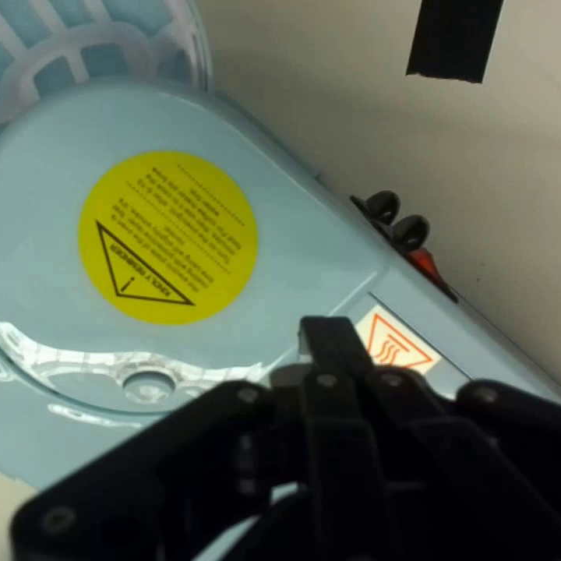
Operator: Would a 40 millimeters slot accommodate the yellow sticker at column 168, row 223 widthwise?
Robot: No
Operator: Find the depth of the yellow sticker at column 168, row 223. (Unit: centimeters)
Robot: The depth is 20.8 centimeters.
